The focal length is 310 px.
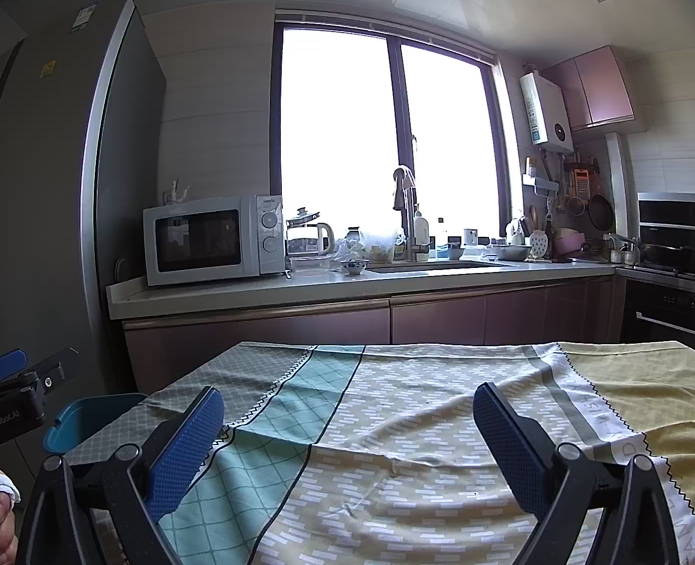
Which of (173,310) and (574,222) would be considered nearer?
(173,310)

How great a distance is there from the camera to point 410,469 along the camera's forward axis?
220 millimetres

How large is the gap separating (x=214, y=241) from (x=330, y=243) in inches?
19.51

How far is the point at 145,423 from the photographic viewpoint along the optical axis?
272 mm

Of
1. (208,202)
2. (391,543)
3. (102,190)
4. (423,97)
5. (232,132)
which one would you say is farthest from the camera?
(423,97)

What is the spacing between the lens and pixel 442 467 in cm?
22.0

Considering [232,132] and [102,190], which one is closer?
[102,190]

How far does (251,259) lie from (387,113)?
114.1 centimetres

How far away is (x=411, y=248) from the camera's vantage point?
4.443ft

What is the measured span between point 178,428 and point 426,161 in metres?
1.733

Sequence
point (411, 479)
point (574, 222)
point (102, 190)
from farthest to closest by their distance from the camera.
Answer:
point (574, 222) > point (102, 190) > point (411, 479)

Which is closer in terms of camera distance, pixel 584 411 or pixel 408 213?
pixel 584 411

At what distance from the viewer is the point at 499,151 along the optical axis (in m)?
1.705

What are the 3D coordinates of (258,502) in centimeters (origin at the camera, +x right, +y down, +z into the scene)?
(-6.8, 16.4, 18.2)

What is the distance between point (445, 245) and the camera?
1.426 meters

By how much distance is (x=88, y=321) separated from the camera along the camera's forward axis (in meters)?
0.521

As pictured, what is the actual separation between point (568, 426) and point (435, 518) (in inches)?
7.50

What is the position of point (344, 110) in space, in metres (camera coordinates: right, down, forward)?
(-0.016, -0.882, 1.406)

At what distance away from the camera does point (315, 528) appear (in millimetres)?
161

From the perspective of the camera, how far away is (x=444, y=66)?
5.066 feet

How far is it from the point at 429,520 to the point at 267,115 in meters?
1.442

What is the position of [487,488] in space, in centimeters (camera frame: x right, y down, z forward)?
(11.1, 15.9, 18.4)

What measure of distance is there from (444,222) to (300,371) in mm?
1207
